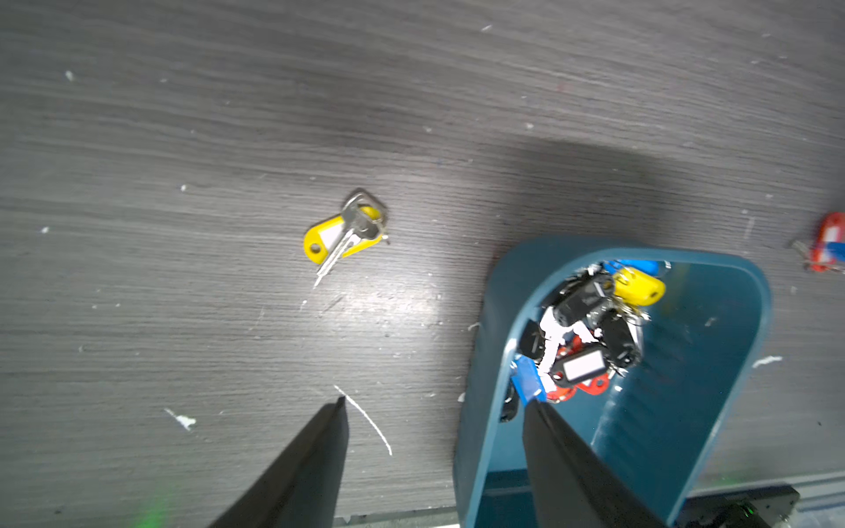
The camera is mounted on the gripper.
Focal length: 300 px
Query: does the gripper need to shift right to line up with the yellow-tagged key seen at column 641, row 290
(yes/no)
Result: Yes.
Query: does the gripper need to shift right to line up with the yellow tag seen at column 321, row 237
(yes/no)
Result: No.
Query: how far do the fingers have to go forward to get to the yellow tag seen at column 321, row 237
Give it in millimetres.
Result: Roughly 96 millimetres.
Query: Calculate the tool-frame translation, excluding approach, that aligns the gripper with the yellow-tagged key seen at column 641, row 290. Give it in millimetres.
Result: 155 millimetres right, then 30 millimetres down.
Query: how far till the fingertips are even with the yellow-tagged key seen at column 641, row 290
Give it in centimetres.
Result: Roughly 11.8 centimetres.
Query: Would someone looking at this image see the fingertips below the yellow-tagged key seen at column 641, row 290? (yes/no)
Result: Yes.
